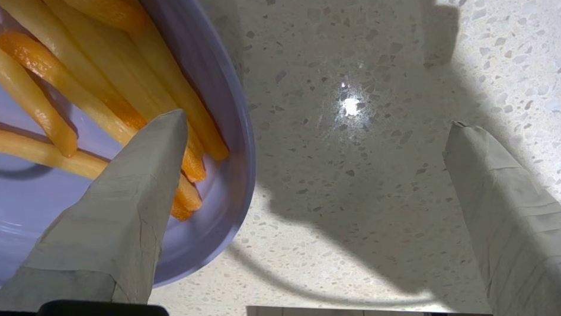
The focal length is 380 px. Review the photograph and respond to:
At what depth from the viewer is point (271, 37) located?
13.0 centimetres

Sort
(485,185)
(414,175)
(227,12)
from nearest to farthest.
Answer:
(485,185), (227,12), (414,175)

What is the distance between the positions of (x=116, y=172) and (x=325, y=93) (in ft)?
0.264

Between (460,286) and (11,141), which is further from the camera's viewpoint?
(460,286)

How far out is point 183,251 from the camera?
176 millimetres

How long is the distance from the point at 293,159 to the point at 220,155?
1.41 inches

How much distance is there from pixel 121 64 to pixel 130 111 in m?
0.019

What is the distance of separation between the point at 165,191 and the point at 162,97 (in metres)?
0.042

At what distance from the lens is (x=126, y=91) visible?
131 millimetres

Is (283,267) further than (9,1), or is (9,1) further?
(283,267)

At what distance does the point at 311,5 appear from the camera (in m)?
0.122

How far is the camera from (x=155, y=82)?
12.9cm

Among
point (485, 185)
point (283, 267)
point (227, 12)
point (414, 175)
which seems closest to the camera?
point (485, 185)

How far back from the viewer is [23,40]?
121mm

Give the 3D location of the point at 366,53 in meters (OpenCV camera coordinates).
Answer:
(0.030, -0.037, 0.132)

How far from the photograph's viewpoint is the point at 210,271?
22.4 cm

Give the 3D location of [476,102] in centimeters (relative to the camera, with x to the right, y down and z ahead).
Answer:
(7.5, -2.1, 14.4)

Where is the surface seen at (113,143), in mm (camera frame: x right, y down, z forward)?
(-67, -6, 154)

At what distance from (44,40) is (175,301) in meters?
0.183

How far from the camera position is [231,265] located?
0.220 meters

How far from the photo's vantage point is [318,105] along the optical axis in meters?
0.147

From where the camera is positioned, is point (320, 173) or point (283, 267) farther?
point (283, 267)

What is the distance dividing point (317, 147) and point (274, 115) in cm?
2.4
